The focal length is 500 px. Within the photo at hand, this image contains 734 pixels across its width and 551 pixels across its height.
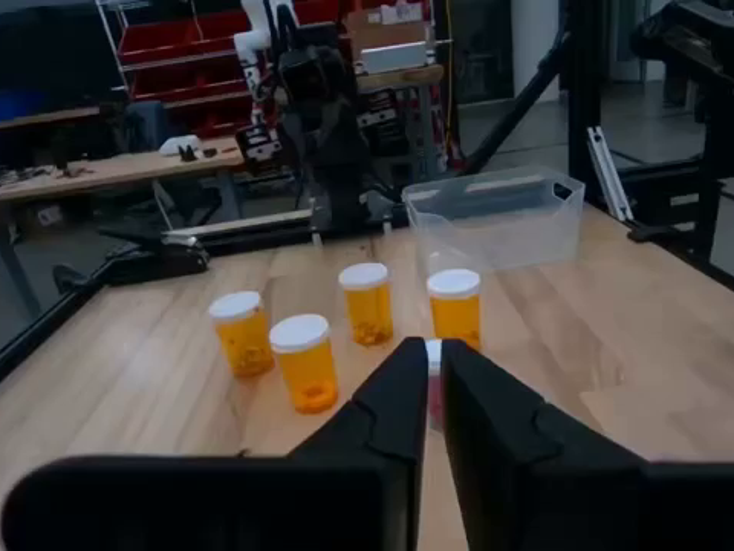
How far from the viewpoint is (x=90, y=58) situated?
13.188 feet

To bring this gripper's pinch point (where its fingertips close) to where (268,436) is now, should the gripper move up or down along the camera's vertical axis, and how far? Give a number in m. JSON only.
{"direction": "down", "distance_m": 0.103}

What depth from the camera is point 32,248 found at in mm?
4139

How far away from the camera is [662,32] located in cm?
72.2

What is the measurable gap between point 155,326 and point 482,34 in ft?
17.010

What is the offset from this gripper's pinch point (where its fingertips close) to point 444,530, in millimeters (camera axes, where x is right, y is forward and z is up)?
(29, 178, -130)

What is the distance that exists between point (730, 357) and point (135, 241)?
2.470 feet

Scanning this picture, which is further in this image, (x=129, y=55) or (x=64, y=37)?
(x=64, y=37)

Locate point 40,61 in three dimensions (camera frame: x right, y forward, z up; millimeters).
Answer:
(-2547, 4013, 1668)

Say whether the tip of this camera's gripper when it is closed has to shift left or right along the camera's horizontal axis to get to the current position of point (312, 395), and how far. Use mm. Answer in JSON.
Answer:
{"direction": "left", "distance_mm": 59}

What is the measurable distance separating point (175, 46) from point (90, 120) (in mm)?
792

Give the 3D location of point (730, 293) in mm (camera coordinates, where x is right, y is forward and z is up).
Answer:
(356, 460, -17)

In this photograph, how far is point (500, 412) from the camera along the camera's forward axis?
0.070 m

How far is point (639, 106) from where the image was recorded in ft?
15.507

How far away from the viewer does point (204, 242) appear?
82.7 centimetres

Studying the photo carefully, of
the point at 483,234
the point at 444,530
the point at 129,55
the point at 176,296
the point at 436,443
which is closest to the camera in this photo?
the point at 444,530

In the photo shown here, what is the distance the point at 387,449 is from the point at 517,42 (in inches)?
218.69

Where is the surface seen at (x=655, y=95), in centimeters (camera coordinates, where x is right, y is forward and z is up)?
(300.4, 496.6, 187.4)

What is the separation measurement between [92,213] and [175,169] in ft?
8.496

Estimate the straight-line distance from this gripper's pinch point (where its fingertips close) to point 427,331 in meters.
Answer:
0.382

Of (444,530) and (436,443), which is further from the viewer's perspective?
(436,443)

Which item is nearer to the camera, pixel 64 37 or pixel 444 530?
pixel 444 530

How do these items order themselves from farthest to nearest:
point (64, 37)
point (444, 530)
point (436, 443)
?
1. point (64, 37)
2. point (436, 443)
3. point (444, 530)

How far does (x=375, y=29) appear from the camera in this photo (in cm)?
276.3

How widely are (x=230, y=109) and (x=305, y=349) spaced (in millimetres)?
3367

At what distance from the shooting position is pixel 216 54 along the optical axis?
332.2 cm

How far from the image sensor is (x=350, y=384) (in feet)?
1.395
